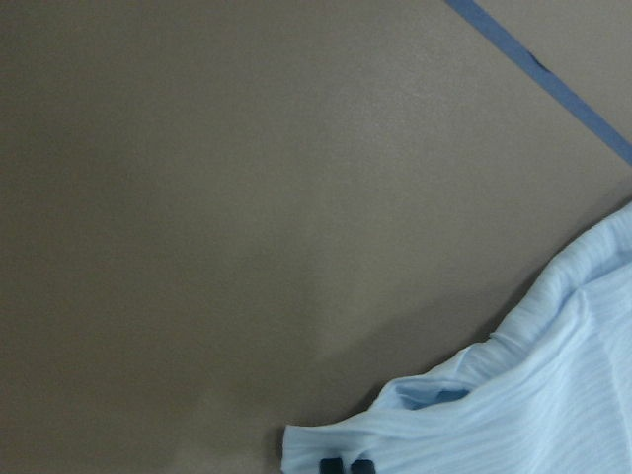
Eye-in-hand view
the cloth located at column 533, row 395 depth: 19.7cm
